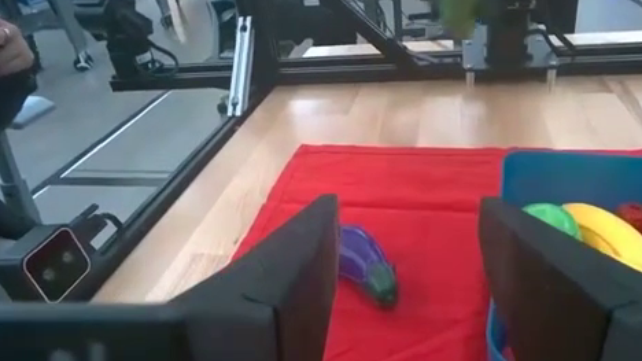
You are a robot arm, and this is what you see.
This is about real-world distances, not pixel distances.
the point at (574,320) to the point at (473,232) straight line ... 11.8 in.
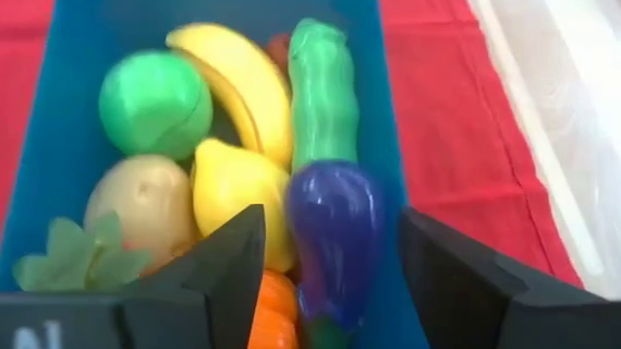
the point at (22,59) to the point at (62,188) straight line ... 4.4 in.
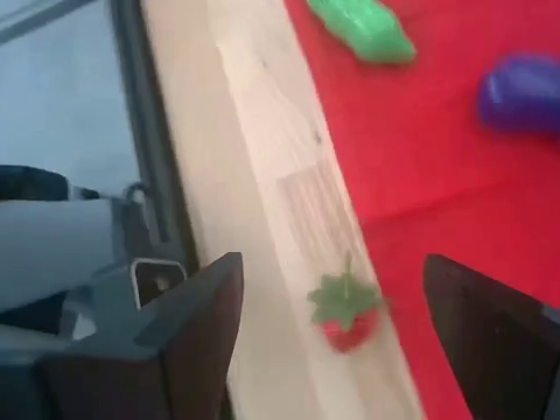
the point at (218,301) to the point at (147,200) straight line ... 7.6 in.
